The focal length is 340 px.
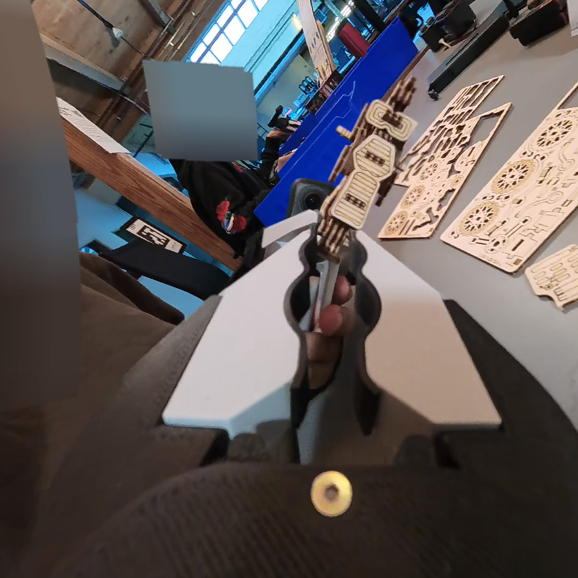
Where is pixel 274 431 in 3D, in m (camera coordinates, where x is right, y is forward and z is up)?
(-0.002, 0.074, -0.029)

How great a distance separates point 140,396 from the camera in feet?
0.245

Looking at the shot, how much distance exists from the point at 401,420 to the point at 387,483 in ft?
0.058

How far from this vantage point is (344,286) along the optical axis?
24.1 centimetres

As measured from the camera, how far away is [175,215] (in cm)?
197.1

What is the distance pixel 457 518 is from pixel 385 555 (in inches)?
0.45

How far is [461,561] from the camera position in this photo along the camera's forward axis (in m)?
0.044

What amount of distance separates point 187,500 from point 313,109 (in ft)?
4.394

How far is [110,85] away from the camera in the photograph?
4.956 metres

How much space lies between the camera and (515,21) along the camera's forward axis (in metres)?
0.406

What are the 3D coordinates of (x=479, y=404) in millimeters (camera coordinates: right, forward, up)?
(39, 64, -23)

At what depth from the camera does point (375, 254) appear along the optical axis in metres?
0.110

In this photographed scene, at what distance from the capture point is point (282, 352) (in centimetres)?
8.0

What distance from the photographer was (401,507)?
49 mm

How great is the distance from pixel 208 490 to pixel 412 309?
0.060 metres

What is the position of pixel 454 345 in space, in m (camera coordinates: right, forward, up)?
(0.040, 0.076, -0.013)
